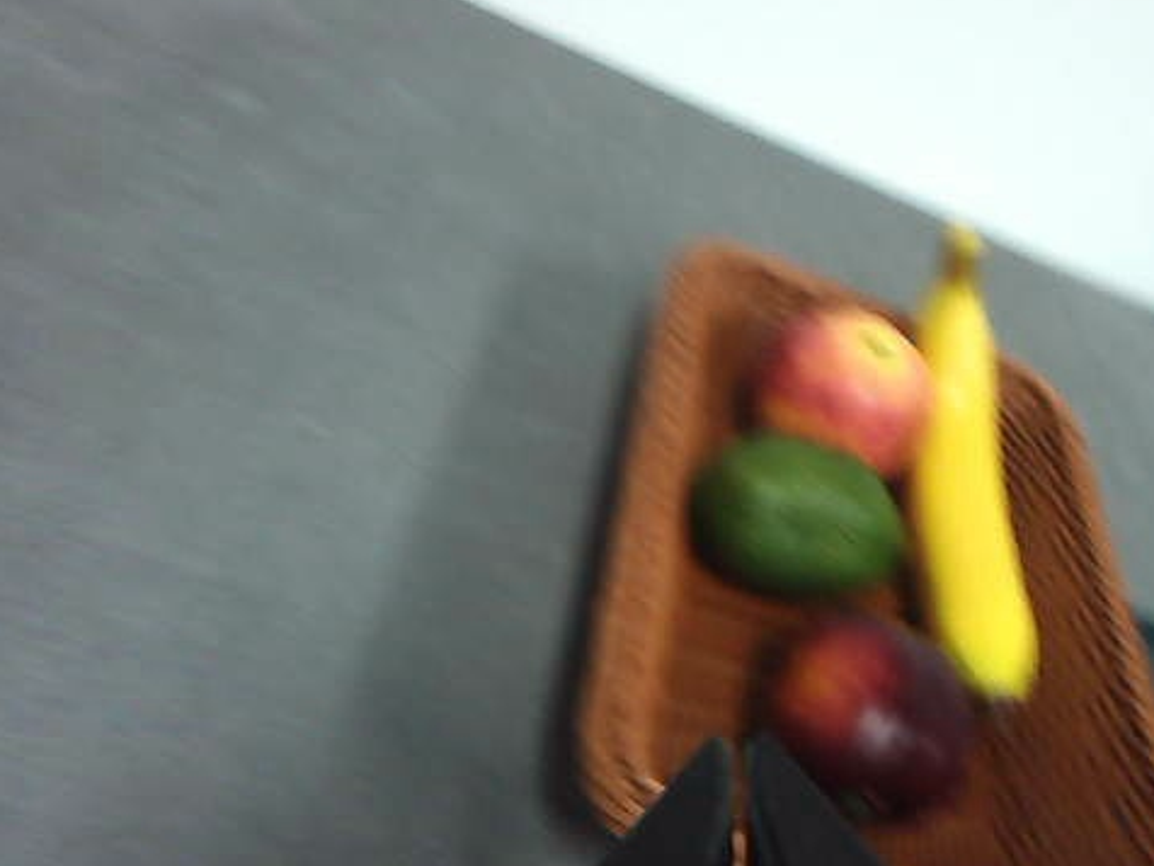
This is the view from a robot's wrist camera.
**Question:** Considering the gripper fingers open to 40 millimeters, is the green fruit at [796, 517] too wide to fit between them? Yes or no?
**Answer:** yes

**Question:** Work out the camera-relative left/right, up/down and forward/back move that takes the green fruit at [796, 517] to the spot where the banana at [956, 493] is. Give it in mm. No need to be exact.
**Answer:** right 66 millimeters, up 9 millimeters, forward 60 millimeters

